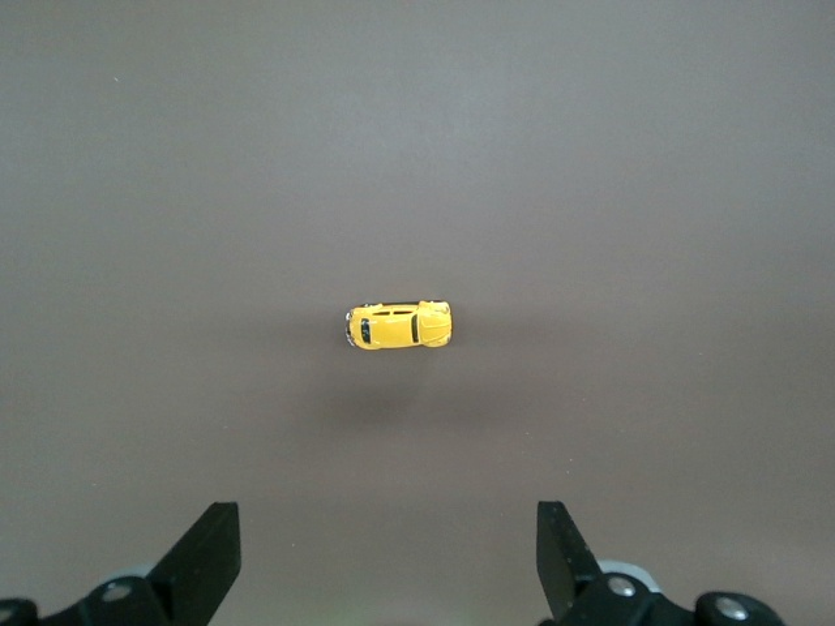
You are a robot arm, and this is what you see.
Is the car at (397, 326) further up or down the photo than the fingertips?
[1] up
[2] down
1
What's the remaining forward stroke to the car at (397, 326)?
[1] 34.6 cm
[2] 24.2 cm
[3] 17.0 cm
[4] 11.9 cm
1
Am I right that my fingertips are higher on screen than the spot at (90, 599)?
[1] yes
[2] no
1
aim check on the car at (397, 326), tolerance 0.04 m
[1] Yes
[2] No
1
